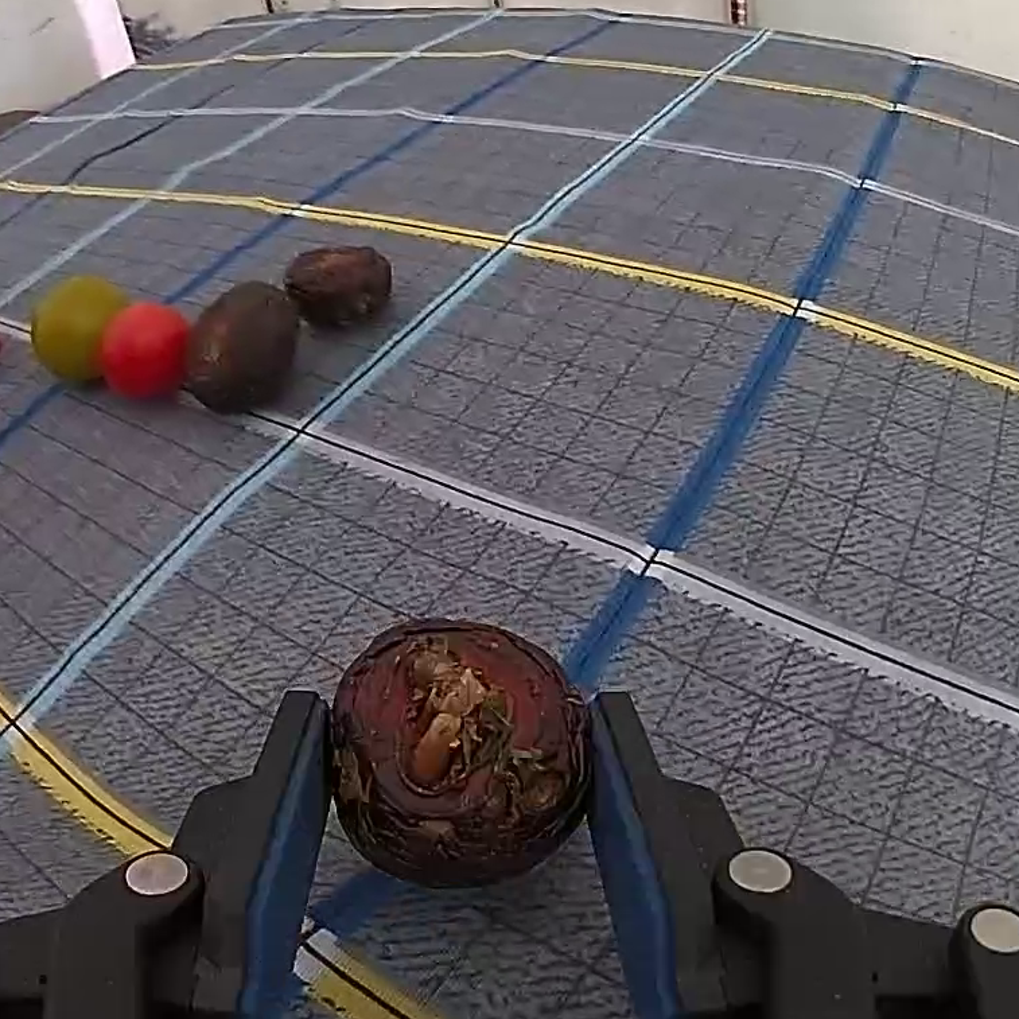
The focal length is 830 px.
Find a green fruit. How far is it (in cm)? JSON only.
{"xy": [67, 321], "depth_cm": 24.5}
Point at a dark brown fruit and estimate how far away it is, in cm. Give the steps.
Position in the image: (457, 722)
Edges: (459, 622), (459, 885)
Size in pixels = 885 − 622 = 263 px
True size ≈ 3.6 cm
Distance from the camera = focal length × true size / size in pixels = 830 × 3.6 / 263 = 11.4 cm
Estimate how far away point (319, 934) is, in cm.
12.7
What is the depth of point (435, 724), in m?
0.104
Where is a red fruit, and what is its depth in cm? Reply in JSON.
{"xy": [142, 345], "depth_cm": 23.2}
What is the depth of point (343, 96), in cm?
44.5
